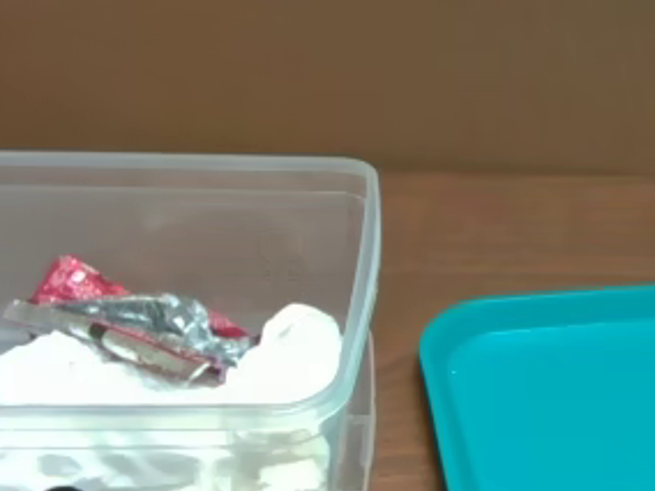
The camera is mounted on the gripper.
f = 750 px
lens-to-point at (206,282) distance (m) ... 0.41
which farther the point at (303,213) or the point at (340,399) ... point at (303,213)
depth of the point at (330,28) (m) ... 0.57
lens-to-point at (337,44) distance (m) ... 0.58
